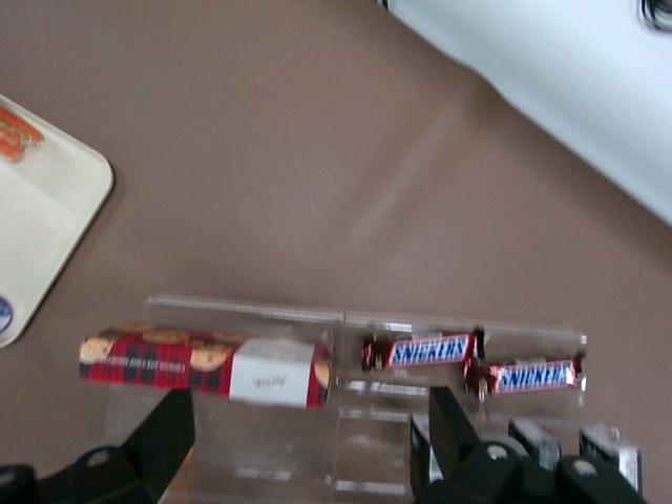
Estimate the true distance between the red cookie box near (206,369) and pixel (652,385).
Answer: About 530 mm
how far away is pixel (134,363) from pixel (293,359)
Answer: About 148 mm
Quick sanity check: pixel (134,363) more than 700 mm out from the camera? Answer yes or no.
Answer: No
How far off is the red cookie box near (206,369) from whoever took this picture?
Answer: About 379 mm
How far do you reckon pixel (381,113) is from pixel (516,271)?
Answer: About 256 mm
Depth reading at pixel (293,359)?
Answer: About 394 mm
